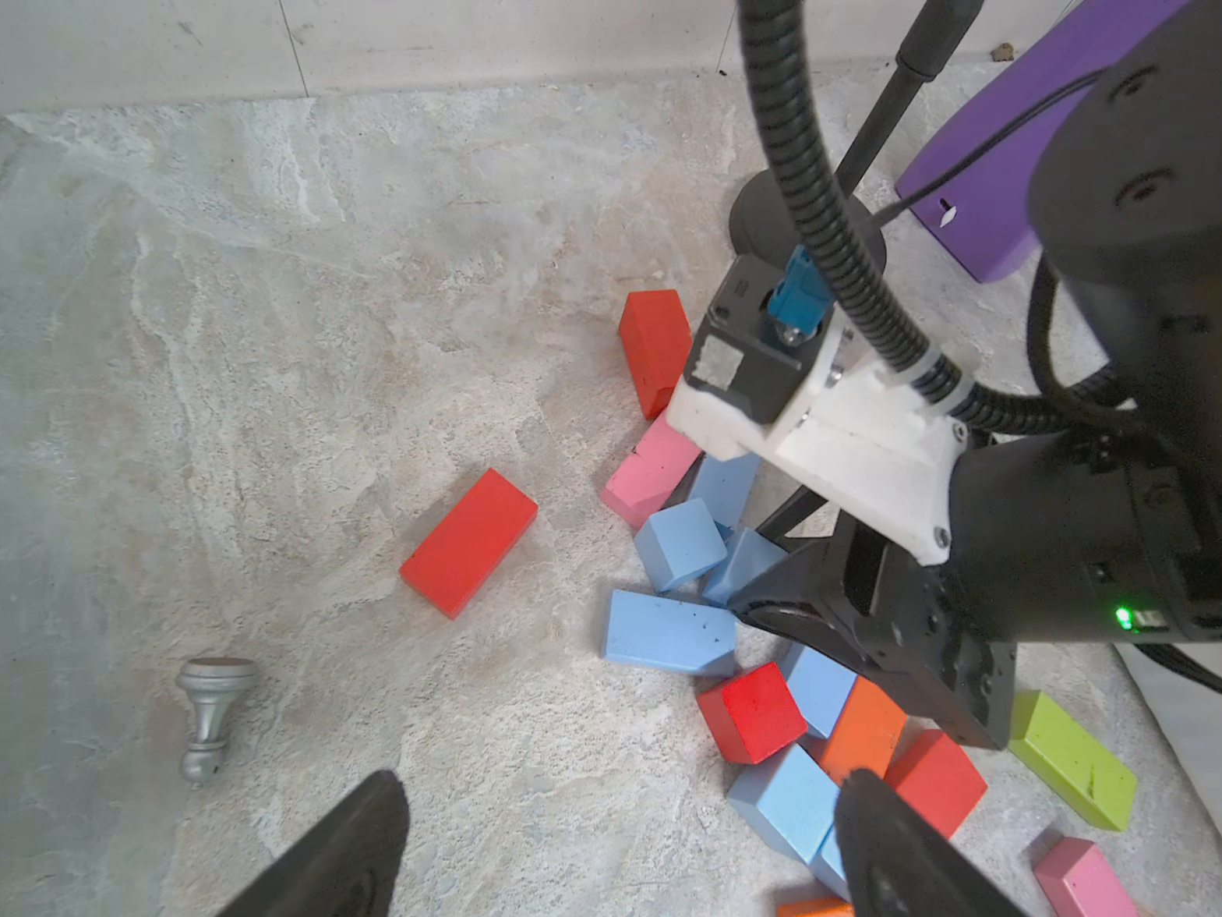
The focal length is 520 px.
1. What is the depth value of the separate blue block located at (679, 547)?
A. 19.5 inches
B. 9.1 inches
B
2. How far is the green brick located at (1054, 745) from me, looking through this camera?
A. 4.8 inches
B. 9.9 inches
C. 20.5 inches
B
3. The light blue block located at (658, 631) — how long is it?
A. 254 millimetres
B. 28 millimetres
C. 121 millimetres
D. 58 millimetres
D
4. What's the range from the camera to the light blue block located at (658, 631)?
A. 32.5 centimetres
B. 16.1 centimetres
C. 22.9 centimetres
C
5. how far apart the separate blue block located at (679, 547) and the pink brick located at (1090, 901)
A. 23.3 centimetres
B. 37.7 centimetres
A
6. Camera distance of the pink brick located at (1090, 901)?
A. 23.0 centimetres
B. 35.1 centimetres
A
